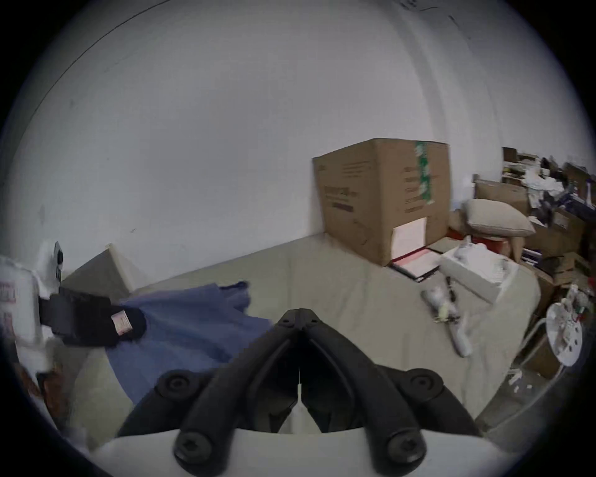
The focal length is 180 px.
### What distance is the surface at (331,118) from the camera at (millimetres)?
981 millimetres

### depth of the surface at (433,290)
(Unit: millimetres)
417 millimetres

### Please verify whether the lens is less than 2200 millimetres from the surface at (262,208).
Yep

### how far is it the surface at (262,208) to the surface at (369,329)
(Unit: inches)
34.3 inches

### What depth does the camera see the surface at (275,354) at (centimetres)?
6.6 centimetres

